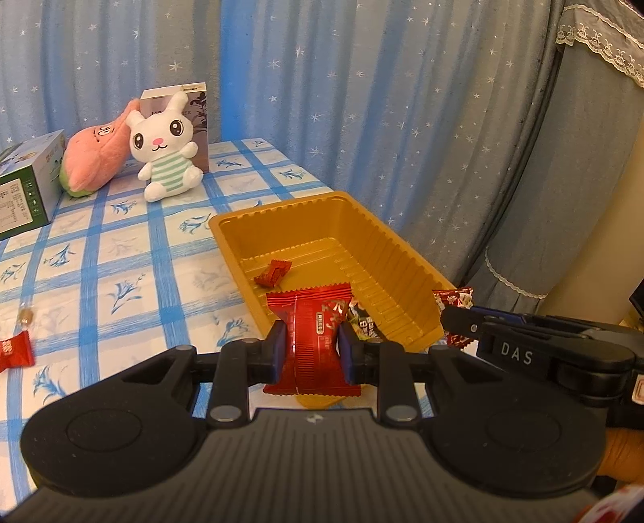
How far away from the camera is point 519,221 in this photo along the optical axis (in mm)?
978

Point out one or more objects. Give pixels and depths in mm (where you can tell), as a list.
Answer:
- blue checked table (120, 250): 392 mm
- brown box (193, 108): 500 mm
- small gold candy (26, 314)
- pink plush toy (94, 157): 449 mm
- orange tray (407, 257): 364 mm
- red snack packet (312, 326): 146 mm

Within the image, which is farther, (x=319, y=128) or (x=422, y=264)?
(x=319, y=128)

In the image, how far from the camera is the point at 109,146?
0.474 meters

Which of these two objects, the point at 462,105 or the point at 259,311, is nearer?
the point at 259,311

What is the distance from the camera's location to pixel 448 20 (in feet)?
2.187

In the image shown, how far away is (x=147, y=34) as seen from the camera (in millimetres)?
511

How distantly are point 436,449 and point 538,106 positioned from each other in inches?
51.36

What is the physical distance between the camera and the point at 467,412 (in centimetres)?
5.6

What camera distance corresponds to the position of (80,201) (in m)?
0.477

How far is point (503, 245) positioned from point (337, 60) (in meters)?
0.951

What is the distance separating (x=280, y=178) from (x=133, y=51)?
0.570 m

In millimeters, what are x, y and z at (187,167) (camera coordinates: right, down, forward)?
(-228, -157, 493)

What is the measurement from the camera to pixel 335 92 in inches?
29.86

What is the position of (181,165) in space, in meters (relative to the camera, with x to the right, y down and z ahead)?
(-0.236, -0.159, 0.485)

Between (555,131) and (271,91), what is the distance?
3.111ft

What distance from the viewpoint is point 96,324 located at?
29.1 centimetres

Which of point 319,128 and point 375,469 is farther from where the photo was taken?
point 319,128
